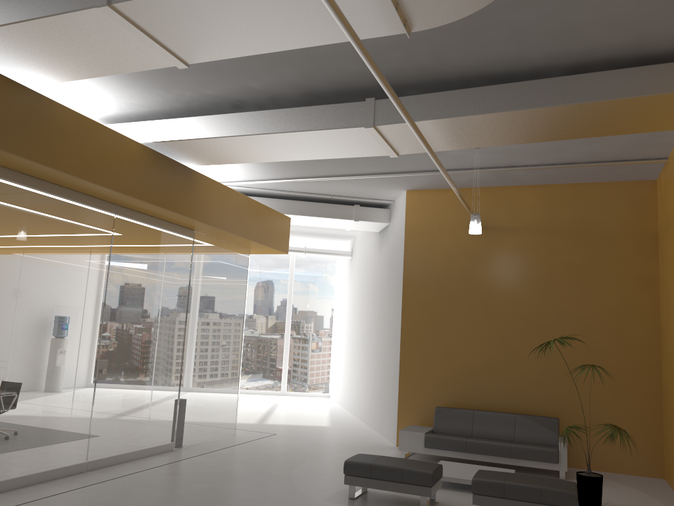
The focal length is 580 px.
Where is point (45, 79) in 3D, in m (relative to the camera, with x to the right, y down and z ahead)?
(-2.88, -1.72, 5.77)

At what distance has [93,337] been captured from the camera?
23.4 ft

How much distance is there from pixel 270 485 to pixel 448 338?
14.1 ft

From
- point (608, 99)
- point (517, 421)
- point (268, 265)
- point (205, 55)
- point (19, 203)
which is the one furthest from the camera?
point (268, 265)

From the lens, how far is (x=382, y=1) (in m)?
4.14

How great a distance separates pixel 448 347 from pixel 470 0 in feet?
22.3

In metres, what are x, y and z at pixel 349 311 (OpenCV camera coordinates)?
(0.33, 1.56, 15.63)

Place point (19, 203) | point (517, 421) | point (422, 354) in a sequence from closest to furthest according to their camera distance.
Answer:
point (19, 203)
point (517, 421)
point (422, 354)

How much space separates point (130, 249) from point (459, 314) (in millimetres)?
5407

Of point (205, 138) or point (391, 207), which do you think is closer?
point (205, 138)

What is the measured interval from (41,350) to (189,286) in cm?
277

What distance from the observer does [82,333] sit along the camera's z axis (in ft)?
22.9

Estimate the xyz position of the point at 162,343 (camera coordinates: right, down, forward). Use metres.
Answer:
(-2.50, 1.29, 8.35)

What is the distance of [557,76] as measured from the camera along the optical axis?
234 inches

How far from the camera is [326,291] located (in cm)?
1832

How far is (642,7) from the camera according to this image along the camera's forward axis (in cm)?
470

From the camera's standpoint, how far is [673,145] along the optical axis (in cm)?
769

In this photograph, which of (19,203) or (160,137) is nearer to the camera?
(19,203)

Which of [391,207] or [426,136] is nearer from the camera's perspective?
[426,136]

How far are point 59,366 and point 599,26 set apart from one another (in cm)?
652

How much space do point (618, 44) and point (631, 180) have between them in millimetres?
4622

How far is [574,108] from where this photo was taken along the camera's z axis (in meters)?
5.64

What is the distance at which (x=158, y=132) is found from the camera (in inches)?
288
